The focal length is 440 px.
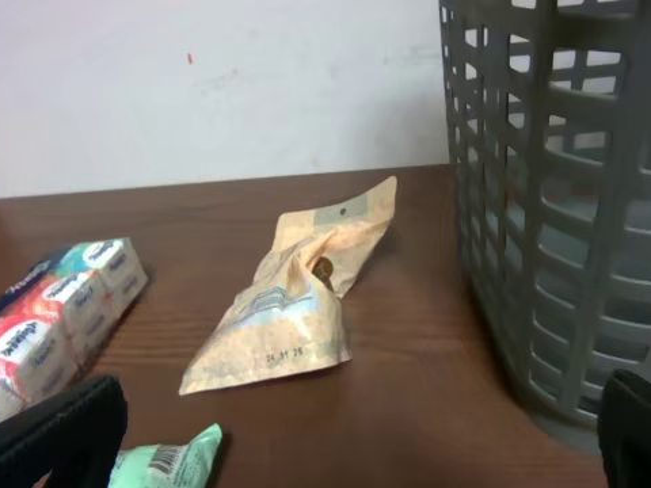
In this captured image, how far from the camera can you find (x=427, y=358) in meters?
0.323

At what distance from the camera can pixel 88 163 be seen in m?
0.647

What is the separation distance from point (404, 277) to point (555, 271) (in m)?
0.219

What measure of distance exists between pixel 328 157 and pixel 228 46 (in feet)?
0.630

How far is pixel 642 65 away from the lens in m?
0.124

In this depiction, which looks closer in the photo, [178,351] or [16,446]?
[16,446]

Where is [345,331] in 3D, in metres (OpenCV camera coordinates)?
(0.016, 0.071, 0.358)

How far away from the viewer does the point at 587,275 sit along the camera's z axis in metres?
0.178

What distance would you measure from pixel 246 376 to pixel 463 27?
254 mm

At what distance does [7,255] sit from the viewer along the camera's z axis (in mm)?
529

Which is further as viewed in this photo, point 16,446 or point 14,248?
point 14,248

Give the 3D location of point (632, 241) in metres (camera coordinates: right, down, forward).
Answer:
(0.113, -0.001, 0.159)

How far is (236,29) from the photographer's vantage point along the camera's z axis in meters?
0.538

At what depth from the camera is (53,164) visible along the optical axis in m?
0.651

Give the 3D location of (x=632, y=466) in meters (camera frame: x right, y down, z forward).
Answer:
(0.058, 0.042, 0.081)

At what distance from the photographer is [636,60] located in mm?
124

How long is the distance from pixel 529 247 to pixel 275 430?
0.193m

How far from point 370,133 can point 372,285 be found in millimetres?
274

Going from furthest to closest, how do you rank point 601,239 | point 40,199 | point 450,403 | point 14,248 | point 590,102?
point 40,199 → point 14,248 → point 450,403 → point 601,239 → point 590,102

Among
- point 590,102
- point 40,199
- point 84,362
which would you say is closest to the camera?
point 590,102

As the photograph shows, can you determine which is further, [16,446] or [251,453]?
[251,453]

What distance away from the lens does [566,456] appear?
0.816ft

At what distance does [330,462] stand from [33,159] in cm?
63.1
